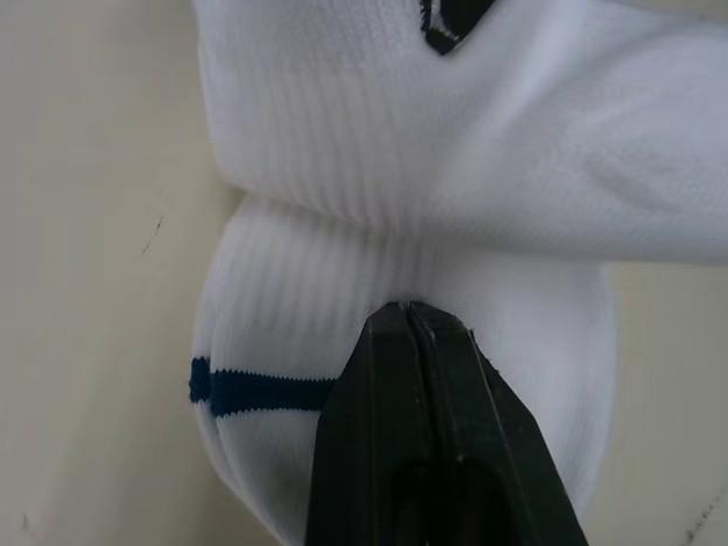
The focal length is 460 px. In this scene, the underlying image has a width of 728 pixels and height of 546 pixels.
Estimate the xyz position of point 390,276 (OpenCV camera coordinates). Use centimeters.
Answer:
(0.5, 0.1, 9.6)

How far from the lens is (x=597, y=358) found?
9.9 centimetres

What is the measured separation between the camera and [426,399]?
0.064 m

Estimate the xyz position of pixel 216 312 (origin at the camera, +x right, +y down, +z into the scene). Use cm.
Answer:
(-3.1, 0.8, 9.4)

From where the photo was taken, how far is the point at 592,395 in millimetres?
99

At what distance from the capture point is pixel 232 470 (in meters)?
0.086

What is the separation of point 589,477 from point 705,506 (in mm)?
29

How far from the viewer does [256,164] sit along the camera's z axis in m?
0.091

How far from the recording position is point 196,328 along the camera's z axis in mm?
97

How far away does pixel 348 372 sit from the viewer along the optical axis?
73 mm

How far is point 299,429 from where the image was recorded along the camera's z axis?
0.284 ft

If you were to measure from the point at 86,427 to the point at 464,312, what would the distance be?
3.70 inches

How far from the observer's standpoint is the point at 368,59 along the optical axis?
70mm

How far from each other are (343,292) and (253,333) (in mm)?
20

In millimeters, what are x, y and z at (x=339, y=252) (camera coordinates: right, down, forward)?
(-5, -4, 95)

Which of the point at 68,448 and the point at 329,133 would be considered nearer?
the point at 329,133

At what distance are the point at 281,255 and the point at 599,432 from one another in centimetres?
7.8

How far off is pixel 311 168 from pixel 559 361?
0.066 meters

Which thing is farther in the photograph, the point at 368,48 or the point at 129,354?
the point at 129,354

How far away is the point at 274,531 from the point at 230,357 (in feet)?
0.108
